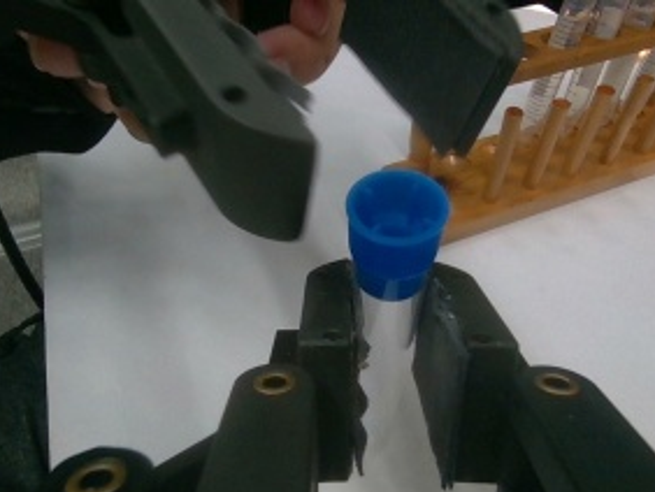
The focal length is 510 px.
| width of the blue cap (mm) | 13 |
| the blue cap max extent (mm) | 21 |
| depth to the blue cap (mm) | 75 |
